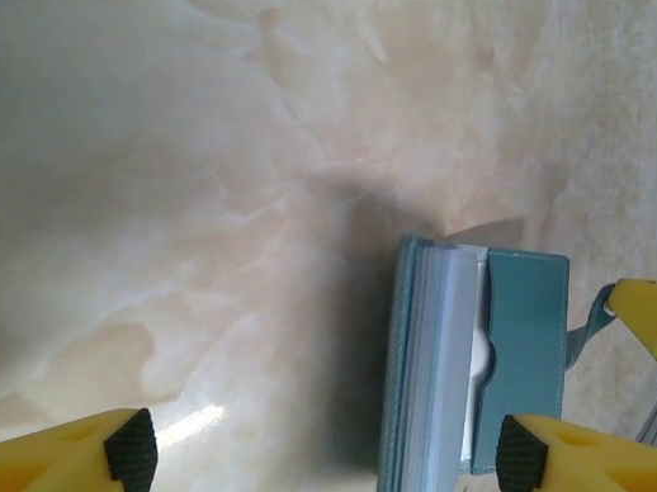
1. gripper pushed 10 in where it points... still short of the teal strap? (Y/N)
N
